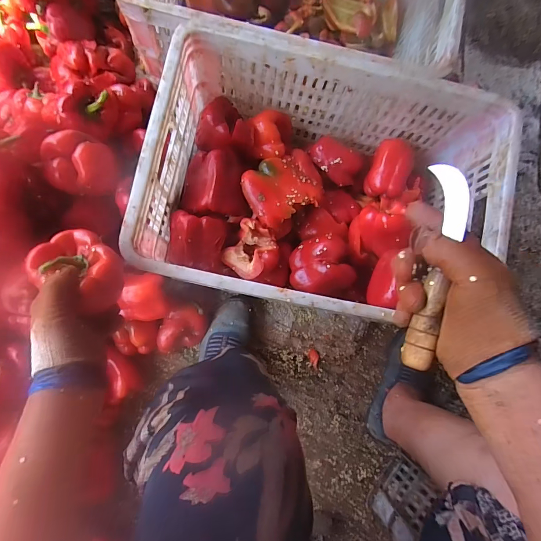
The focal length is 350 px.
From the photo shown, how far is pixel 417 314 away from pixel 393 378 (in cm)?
43.0

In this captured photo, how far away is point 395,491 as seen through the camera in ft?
2.18

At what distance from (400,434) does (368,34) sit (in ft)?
2.53

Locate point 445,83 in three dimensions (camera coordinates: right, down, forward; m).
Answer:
(0.255, -0.272, 0.516)

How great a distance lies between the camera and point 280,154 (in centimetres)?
62.7

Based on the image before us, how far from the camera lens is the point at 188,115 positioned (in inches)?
23.37

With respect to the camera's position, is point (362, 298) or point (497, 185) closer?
point (497, 185)

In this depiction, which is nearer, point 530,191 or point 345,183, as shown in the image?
point 345,183

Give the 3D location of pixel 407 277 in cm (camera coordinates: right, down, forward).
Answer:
(11.9, 0.6, 30.8)

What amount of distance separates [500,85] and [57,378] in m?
1.03

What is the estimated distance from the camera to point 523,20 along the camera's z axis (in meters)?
0.88

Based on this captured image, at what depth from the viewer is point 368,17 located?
72.8 centimetres

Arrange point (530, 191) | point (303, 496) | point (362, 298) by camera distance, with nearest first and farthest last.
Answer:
point (303, 496), point (362, 298), point (530, 191)

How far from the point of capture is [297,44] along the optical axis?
1.664 feet

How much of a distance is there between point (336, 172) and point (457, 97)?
0.22 m

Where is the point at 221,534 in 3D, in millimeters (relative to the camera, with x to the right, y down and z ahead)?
(-34, 182, 244)

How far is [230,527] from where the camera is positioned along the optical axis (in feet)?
0.80

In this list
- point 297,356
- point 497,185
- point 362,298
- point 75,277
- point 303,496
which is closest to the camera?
point 303,496

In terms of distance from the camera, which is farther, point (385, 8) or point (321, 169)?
point (385, 8)

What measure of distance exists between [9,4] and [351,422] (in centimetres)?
105.0

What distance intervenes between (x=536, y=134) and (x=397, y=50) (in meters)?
0.40

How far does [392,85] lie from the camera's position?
1.696 feet

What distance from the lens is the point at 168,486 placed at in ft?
0.86
